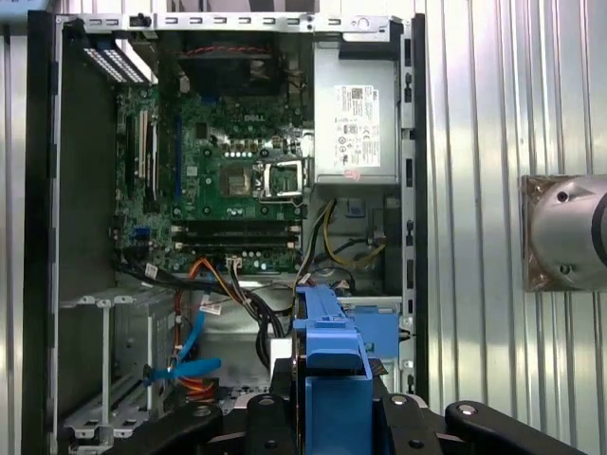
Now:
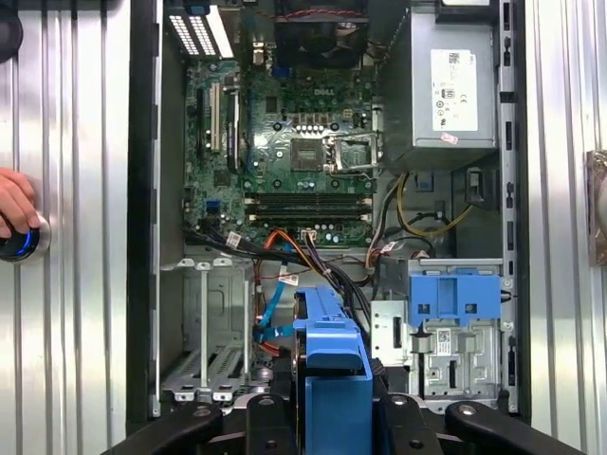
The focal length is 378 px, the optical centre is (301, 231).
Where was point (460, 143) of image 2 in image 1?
[362, 179]
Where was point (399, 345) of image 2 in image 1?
hidden
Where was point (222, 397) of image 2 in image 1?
[122, 434]
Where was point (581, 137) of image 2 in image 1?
[516, 162]
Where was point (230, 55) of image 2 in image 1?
[157, 83]
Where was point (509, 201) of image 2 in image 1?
[409, 239]
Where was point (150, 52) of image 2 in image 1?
[49, 91]
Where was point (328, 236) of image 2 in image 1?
[256, 263]
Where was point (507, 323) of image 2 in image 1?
[406, 362]
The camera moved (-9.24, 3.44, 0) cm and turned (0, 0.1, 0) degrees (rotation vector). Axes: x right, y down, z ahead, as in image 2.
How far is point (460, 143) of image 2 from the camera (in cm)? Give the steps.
Same point in image 1: (362, 179)
Lens distortion: small
Without the rotation = (362, 179) rotated by (0, -0.1, 0) degrees = (361, 179)
Parallax in x = 361 − 460 = -99 px
Pixels from centre = 361 − 301 = 60 px
Depth = (focal length × move right − pixels from centre × move ahead) ÷ parallax = (378 × (-9.24) − 60 × 0) ÷ (-99) = (-3492.72 − 0) ÷ (-99) = -3492.72 ÷ (-99) = 35.3 cm
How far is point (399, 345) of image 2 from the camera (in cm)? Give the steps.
Same point in image 1: hidden, so can't triangulate
Estimated depth ≈ 34.1 cm
